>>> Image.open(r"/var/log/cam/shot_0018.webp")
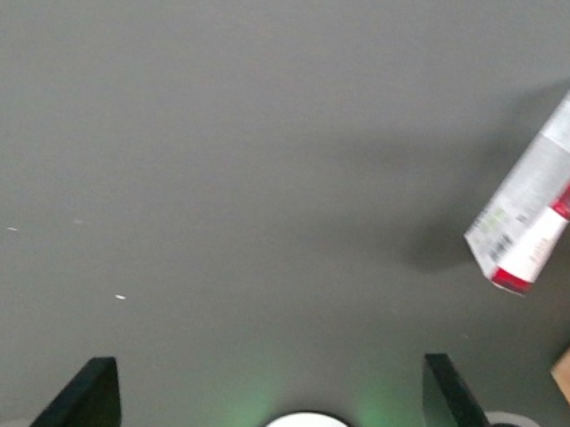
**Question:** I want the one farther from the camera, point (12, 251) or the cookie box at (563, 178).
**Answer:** Point (12, 251).

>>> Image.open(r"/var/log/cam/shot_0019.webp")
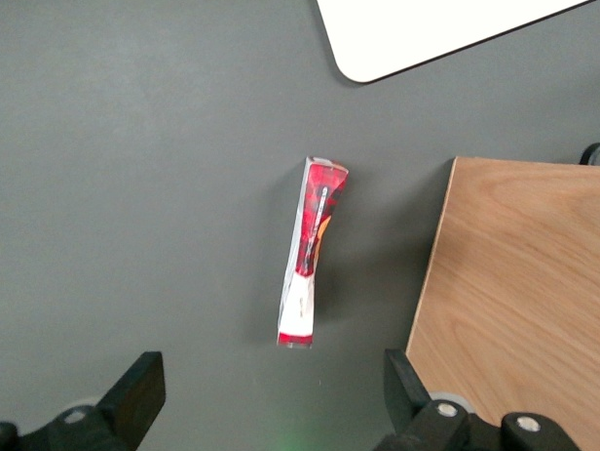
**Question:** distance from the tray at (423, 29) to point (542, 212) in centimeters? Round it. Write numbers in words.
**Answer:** Twenty-seven centimetres.

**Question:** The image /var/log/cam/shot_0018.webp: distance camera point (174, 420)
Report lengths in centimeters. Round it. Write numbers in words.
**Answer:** Seventy-four centimetres.

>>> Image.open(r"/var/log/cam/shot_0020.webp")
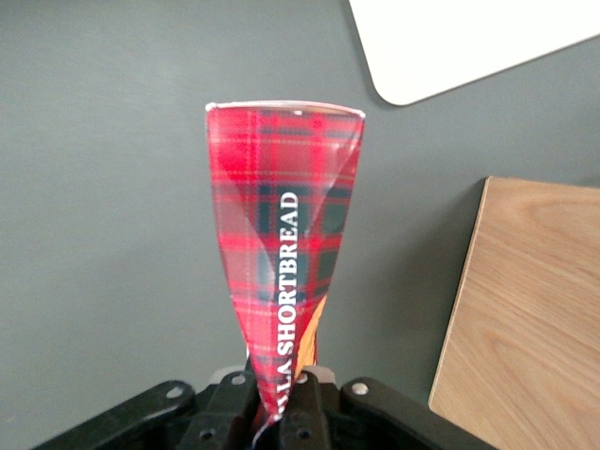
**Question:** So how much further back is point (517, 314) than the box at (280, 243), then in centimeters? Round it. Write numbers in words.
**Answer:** Twenty-nine centimetres.

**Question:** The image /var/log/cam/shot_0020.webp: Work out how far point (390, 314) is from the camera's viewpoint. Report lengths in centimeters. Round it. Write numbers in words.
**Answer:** Fifty-two centimetres.

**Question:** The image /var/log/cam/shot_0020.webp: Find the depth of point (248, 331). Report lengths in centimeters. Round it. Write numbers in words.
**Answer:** Ten centimetres.

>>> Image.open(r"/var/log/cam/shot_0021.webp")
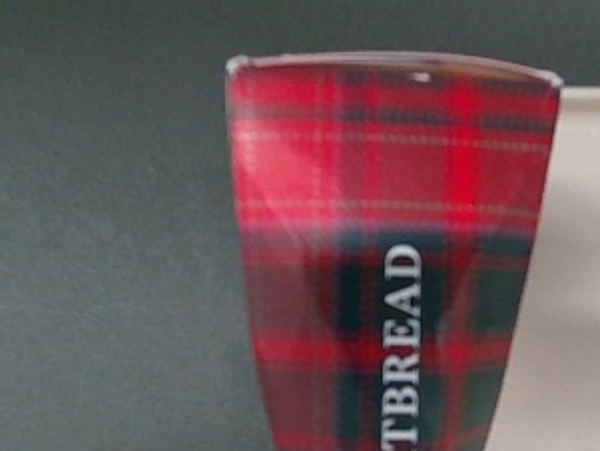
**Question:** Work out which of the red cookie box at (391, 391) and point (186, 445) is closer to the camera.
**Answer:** The red cookie box at (391, 391).

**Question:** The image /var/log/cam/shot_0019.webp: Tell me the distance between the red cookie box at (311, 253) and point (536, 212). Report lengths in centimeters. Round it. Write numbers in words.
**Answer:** Twenty-one centimetres.

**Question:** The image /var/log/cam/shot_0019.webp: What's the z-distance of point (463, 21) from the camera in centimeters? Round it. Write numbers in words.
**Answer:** Forty-five centimetres.

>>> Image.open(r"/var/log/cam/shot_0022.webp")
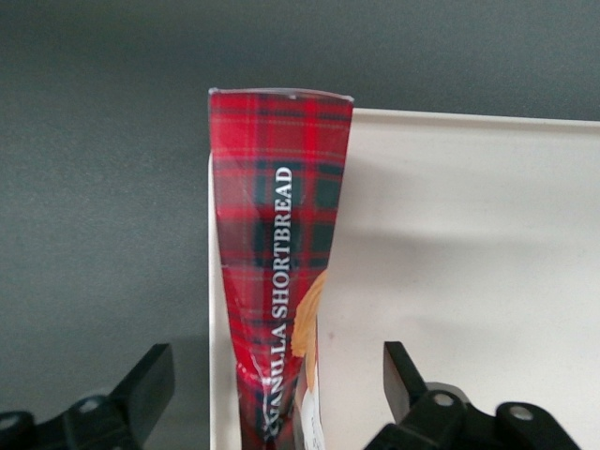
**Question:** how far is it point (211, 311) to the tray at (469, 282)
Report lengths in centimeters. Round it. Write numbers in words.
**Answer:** Fifteen centimetres.

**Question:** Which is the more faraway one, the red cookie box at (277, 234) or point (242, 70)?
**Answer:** Point (242, 70).

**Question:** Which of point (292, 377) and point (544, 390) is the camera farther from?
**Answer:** Point (544, 390).

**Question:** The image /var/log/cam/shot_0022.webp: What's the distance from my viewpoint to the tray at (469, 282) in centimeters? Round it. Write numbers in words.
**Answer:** Twenty-two centimetres.

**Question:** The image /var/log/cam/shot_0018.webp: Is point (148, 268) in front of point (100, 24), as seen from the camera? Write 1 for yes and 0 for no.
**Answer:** 0

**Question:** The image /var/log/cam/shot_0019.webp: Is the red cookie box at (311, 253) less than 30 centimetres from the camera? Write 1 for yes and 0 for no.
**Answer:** 0

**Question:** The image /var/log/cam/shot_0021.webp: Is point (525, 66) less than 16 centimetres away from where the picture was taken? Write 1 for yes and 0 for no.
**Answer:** 0

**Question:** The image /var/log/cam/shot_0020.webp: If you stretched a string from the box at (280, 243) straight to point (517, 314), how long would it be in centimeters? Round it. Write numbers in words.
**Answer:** Thirty-nine centimetres.

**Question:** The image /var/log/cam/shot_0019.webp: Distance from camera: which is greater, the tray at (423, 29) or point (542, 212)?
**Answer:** The tray at (423, 29).

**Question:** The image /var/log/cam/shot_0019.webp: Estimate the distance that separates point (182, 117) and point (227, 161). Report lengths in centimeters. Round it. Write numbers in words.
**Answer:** Seven centimetres.

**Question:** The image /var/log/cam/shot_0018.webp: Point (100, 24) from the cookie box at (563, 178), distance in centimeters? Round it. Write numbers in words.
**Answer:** Forty-seven centimetres.

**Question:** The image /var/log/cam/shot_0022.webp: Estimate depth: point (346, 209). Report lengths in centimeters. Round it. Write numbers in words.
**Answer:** Twenty-one centimetres.

